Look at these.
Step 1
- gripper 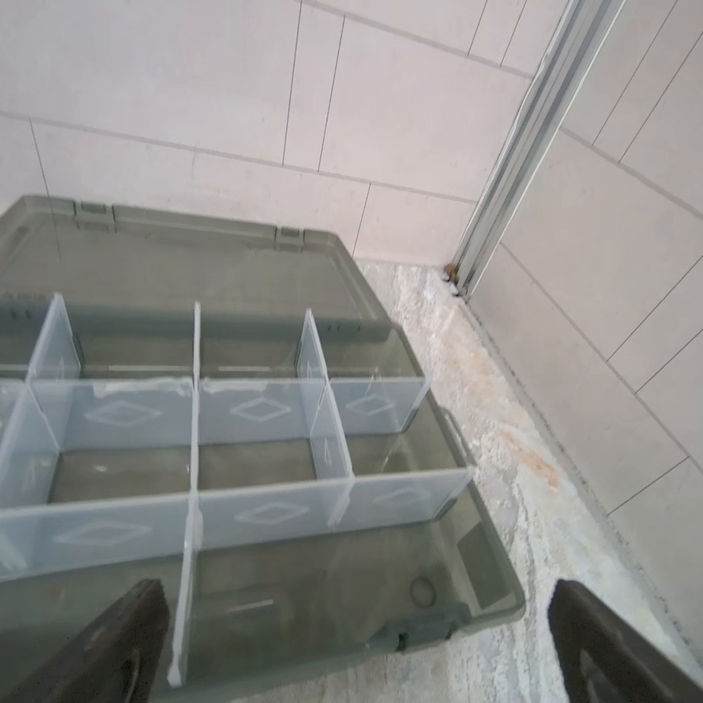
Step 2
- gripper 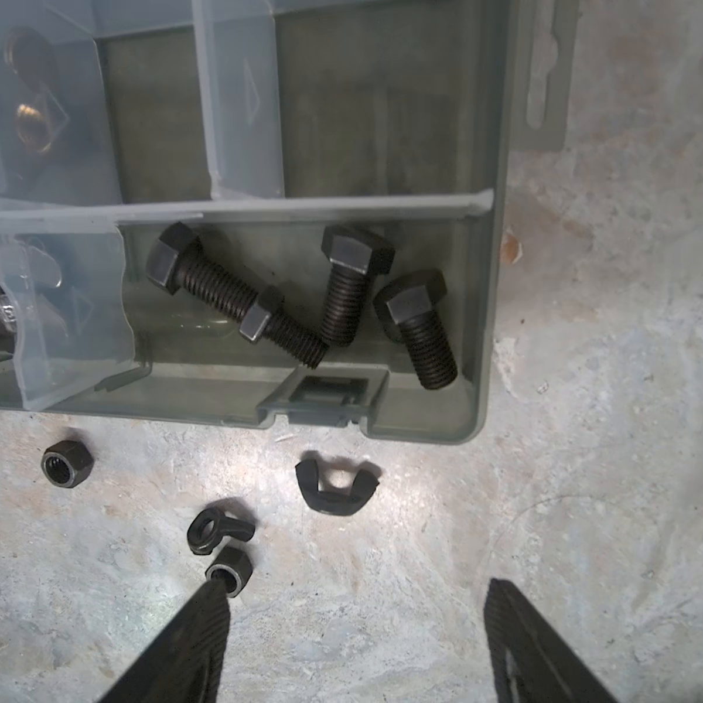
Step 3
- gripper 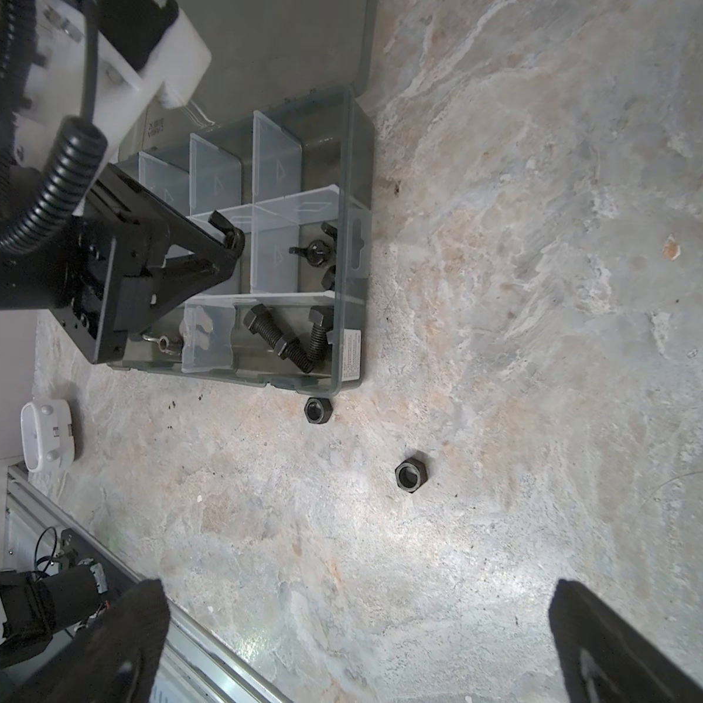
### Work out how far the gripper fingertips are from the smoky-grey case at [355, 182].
That's about 0.256 meters.

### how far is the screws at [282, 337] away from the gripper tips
I estimate 0.258 meters.

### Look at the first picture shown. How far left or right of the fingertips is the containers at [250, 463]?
Looks like 0.067 meters left.

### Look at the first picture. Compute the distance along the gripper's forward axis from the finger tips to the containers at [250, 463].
Around 0.145 meters to go.

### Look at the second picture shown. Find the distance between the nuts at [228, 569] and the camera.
Its depth is about 0.204 meters.

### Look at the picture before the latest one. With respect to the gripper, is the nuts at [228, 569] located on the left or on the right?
Looks like left.

